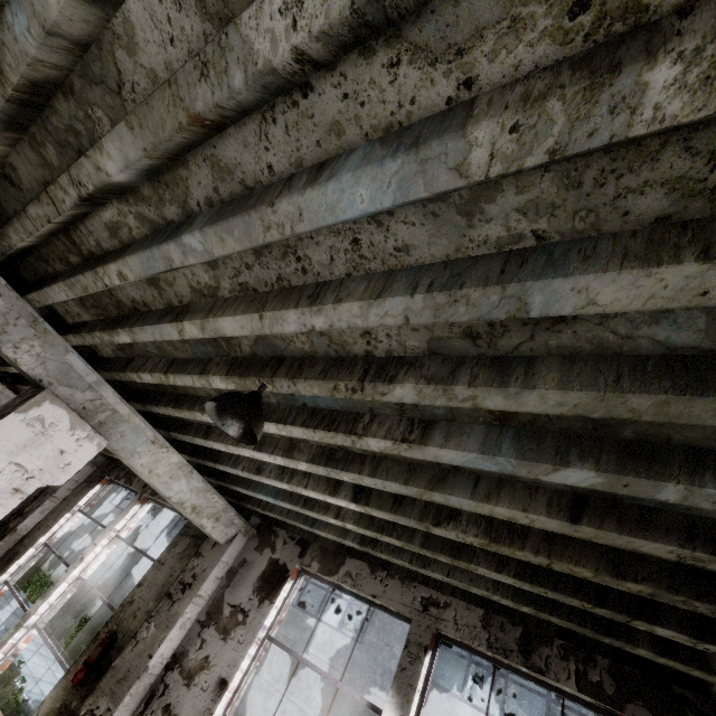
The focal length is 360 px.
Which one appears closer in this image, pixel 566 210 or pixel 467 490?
pixel 566 210

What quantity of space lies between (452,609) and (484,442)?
276cm

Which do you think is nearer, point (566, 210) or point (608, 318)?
point (566, 210)

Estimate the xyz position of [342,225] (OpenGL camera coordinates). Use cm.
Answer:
(-7, 61, -164)

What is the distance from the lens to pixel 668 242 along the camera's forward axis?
107 centimetres

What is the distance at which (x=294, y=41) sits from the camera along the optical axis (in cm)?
110

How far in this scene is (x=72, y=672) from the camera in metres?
4.82

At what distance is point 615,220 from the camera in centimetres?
116

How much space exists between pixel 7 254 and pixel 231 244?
118 inches

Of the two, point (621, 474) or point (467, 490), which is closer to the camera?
point (621, 474)

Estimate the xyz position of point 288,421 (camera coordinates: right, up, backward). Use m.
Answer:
(-0.57, -0.52, -2.93)

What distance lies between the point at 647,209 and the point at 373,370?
4.48 feet

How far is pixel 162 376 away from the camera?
346 centimetres

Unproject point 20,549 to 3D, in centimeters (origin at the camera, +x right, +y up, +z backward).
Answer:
(-702, -399, -745)

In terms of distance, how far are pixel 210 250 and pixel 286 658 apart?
16256 mm

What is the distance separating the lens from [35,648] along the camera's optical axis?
11.7 meters

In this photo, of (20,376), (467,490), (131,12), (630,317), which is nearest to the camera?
(630,317)

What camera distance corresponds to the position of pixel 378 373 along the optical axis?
204 centimetres

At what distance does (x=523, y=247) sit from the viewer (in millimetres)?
1348

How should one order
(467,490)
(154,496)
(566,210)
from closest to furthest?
(566,210) < (467,490) < (154,496)

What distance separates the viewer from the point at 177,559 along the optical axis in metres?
5.66

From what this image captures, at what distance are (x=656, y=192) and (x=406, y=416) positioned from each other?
1.68m

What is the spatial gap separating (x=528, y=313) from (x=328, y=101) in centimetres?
108
